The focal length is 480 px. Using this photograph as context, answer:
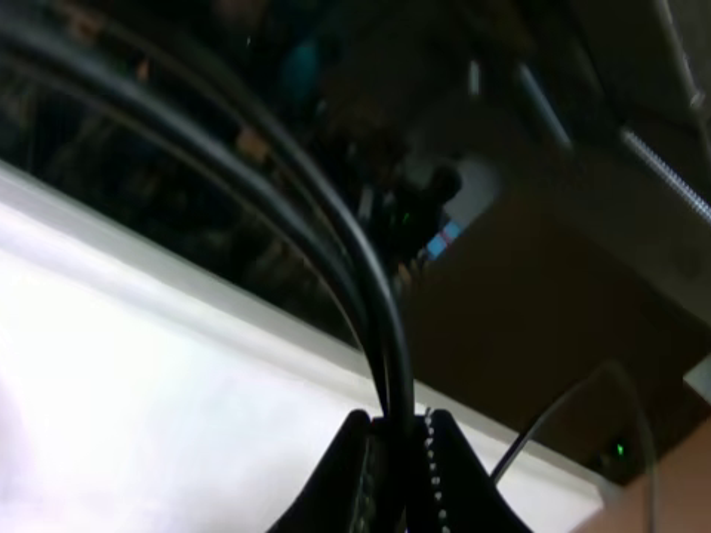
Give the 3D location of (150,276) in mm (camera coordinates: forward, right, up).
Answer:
(357, -145, -7)

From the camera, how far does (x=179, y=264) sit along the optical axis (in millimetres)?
383

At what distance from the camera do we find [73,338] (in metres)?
0.356

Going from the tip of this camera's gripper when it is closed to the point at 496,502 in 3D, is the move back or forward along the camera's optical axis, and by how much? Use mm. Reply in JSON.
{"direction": "back", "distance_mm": 35}

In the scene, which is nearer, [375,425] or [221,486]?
[375,425]

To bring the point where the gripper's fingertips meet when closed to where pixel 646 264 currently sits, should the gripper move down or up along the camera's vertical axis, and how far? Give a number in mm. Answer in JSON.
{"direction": "up", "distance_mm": 39}

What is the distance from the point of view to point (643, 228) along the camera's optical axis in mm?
1149

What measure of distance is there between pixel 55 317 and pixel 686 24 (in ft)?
9.898

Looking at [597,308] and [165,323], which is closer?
[165,323]

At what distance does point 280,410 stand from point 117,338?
167 millimetres

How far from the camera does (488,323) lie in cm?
133.3

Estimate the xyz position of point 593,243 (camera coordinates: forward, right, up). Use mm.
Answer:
(1217, 629, 61)

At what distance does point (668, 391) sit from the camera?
3.062 feet

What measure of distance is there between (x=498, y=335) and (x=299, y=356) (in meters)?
0.961

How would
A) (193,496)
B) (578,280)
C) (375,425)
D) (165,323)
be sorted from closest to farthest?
(375,425)
(165,323)
(193,496)
(578,280)

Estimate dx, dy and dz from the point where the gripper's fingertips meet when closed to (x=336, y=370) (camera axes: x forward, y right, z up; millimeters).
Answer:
(385, -26, -69)

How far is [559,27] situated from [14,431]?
117.46 inches

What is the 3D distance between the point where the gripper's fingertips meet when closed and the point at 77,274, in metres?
0.306

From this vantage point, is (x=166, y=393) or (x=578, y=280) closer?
(x=166, y=393)

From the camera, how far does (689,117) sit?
8.708 feet

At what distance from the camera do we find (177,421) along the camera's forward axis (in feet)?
1.413

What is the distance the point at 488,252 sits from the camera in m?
1.444

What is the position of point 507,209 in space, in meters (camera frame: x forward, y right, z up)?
(1.471, 0.477, 0.179)

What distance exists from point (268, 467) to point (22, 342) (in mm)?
263

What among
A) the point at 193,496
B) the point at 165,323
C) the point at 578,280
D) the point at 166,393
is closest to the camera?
the point at 165,323

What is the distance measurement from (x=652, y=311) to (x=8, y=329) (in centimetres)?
113.7

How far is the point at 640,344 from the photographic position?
3.330 feet
